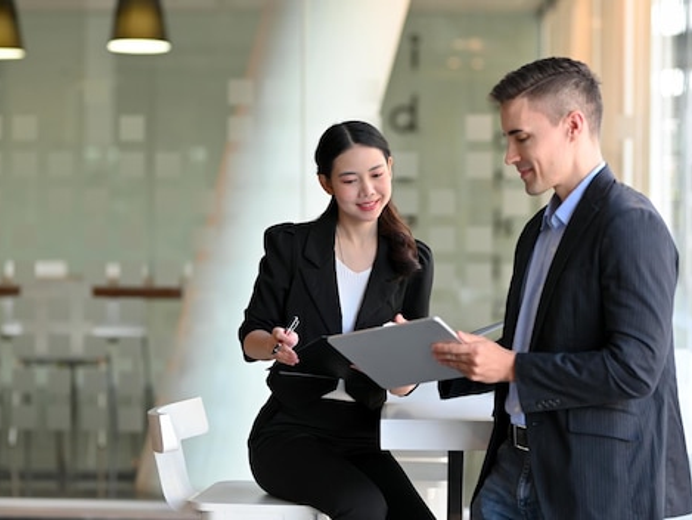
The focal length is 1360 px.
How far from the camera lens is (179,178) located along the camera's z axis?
6.04 m

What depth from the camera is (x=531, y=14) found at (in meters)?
5.80

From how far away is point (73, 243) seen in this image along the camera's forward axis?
6096mm

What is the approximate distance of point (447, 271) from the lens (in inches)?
234

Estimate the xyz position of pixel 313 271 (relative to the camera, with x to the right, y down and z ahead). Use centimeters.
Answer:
(-8, 3, 336)

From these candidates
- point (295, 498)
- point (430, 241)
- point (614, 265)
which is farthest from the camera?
point (430, 241)

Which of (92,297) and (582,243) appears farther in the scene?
(92,297)

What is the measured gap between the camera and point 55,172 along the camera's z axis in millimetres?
6101

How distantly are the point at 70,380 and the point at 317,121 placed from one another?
1.62 m

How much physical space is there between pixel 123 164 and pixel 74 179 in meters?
0.24

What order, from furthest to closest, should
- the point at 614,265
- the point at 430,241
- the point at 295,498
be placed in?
the point at 430,241 → the point at 295,498 → the point at 614,265

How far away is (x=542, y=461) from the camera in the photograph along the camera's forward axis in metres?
2.51

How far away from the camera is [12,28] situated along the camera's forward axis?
6.09 m

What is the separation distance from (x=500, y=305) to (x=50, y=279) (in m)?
2.01

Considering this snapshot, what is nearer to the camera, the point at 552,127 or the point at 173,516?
the point at 552,127

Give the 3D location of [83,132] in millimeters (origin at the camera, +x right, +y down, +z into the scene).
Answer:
(-1171, -569, 6072)

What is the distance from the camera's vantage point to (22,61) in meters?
6.07

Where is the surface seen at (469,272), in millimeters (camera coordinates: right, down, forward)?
(541, 55, 5929)

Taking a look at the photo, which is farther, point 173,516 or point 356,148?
point 173,516

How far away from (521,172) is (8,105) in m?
4.00

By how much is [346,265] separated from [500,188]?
2589 mm

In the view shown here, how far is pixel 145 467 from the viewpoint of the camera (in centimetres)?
618

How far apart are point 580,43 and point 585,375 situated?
3.63 m
